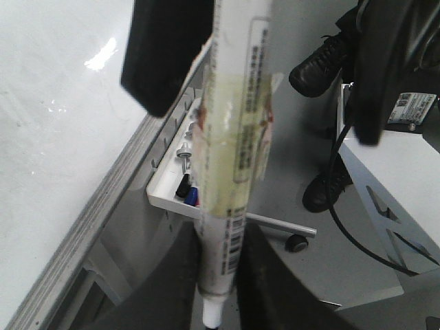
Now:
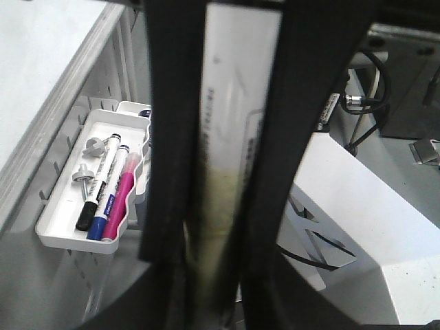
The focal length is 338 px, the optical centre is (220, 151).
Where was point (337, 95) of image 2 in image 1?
[434, 96]
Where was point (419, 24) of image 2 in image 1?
moved
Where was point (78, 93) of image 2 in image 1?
[189, 81]
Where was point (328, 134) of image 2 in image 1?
[421, 135]
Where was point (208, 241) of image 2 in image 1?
moved
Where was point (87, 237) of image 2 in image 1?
[184, 202]
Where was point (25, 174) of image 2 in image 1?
[148, 139]
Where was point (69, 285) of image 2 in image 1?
[164, 244]
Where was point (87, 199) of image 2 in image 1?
[186, 171]
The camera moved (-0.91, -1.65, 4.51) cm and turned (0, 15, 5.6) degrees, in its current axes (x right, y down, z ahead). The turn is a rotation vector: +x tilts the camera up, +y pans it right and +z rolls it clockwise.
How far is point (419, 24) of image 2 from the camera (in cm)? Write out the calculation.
In image 1: it moved, so can't triangulate
Depth by eye ≈ 10.7 cm
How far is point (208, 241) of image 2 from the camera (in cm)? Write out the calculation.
In image 1: it moved, so can't triangulate
Depth by eye ≈ 8.0 cm
